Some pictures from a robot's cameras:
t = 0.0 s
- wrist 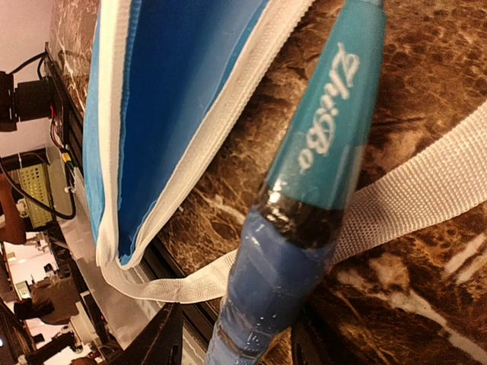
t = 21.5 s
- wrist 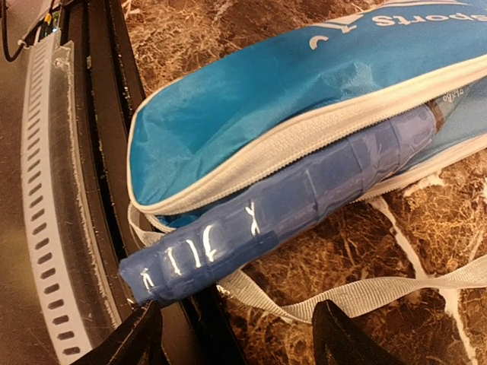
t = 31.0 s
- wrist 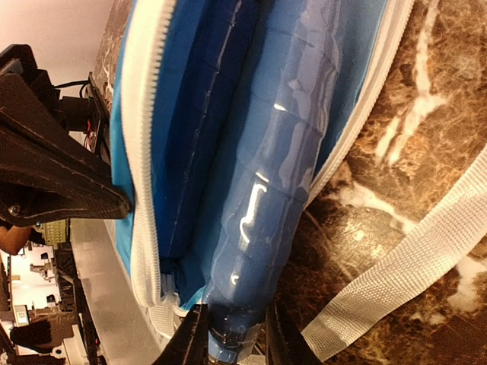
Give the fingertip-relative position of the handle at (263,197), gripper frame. 8 millimetres right, then 51 millimetres up, then 5 millimetres forward
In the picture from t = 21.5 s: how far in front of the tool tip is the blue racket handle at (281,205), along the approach around 17 millimetres
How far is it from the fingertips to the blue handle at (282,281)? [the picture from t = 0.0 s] around 47 millimetres
